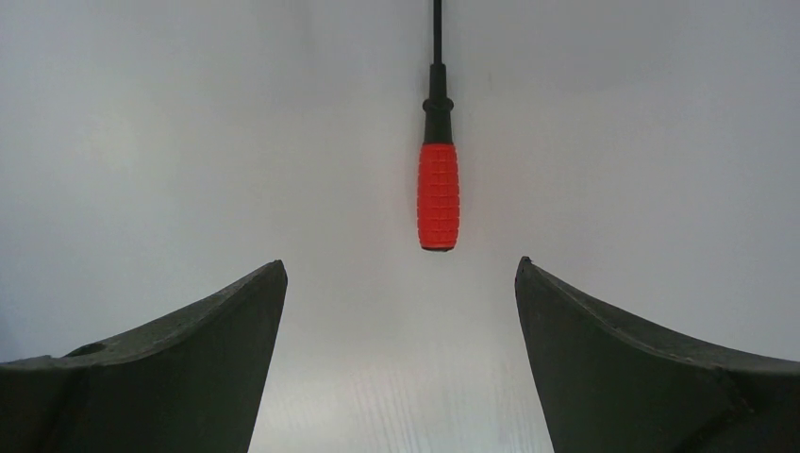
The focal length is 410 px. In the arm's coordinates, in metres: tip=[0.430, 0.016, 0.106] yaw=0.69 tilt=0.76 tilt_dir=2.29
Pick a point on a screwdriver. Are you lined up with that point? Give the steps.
Screwdriver: pixel (437, 207)
Spot straight below the gripper: (405, 235)
Gap right in the image ≈ 0.017 m
Gap up in the image ≈ 0.019 m
Image right, in the arm's axes = (cos(yaw), sin(yaw)) = (cos(0.69), sin(0.69)) = (0.771, 0.637)
Image up, in the arm's axes = (-sin(yaw), cos(yaw)) = (-0.637, 0.771)
Move = gap right * image right + gap up * image up = 0.017 * (0.771, 0.637) + 0.019 * (-0.637, 0.771) = (0.001, 0.025) m
Goal = tip + move = (0.430, 0.016) + (0.001, 0.025) = (0.431, 0.041) m
Distance to move = sqrt(0.001^2 + 0.025^2) = 0.025 m
Lined up (within 0.02 m)? 0.025 >= 0.02, so no
